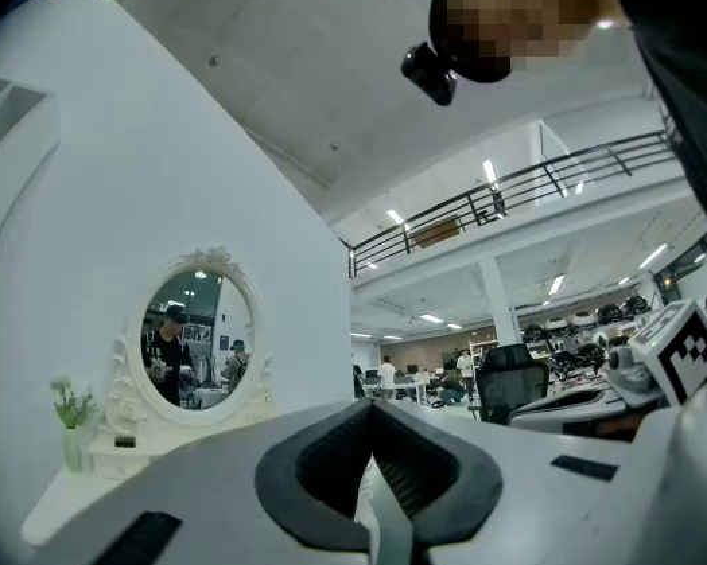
pixel (488, 199) vs pixel (218, 159) farther	pixel (488, 199)
estimated depth of pixel (488, 332)	5.2 metres
pixel (407, 245) → pixel (408, 310) length	1.8 metres
pixel (438, 151) distance from lens	3.8 metres
closer: pixel (407, 245) or pixel (512, 417)	pixel (512, 417)
distance from the railed mezzanine located at (509, 183) to pixel (488, 199)	0.5 metres
